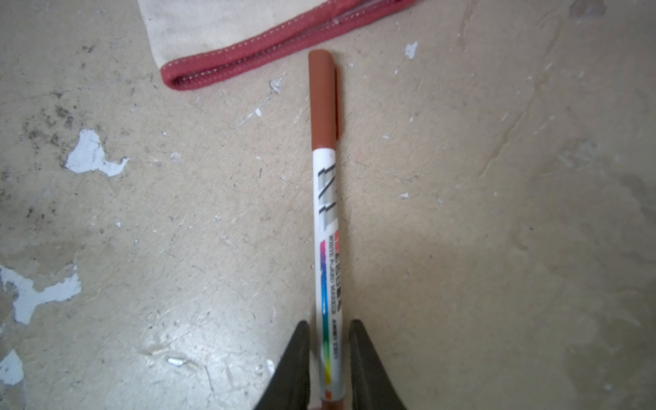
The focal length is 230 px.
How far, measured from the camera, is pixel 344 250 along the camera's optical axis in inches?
4.03

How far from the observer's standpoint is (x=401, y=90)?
109mm

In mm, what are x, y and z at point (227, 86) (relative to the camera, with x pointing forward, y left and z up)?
(112, 49, 54)

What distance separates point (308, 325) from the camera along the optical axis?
0.300 feet

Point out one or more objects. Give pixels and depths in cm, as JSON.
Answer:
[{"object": "white marker", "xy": [327, 230], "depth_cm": 9.4}, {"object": "glove", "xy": [248, 46], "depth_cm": 10.4}]

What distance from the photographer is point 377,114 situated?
0.108 meters

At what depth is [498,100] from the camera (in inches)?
4.18

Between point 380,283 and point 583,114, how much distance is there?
116 mm

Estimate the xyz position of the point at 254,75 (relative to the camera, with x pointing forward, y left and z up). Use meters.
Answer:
(0.112, 0.035, 0.059)

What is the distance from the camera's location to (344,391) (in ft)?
0.304

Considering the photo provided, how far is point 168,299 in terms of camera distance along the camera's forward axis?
0.104 m

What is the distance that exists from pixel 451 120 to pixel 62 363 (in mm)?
204

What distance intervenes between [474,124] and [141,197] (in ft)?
0.521

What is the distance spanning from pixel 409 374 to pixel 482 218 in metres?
0.070

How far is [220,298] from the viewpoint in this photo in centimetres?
10.3
